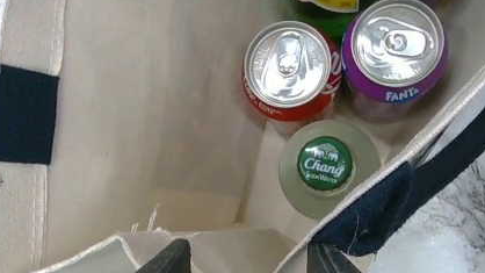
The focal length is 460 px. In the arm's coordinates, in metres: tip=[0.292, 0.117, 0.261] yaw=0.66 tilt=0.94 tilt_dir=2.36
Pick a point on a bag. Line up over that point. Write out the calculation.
Bag: at (120, 142)
Spot straight below the gripper: (307, 226)
Error right in the image ~ -0.082 m
Error up in the image ~ 0.048 m
Image right, in the arm's axes = (cos(yaw), sin(yaw)) = (cos(0.66), sin(0.66)) = (0.790, 0.613)
Image up, in the arm's axes = (-sin(yaw), cos(yaw)) = (-0.613, 0.790)
Move = error right * image right + error up * image up = -0.082 * (0.790, 0.613) + 0.048 * (-0.613, 0.790) = (-0.094, -0.012) m
Target = tip + move = (0.292, 0.117) + (-0.094, -0.012) = (0.198, 0.105) m
Distance to move = sqrt((-0.094)**2 + (-0.012)**2) = 0.095 m
Lined up before the move (within 0.02 m)? 0.095 >= 0.02, so no
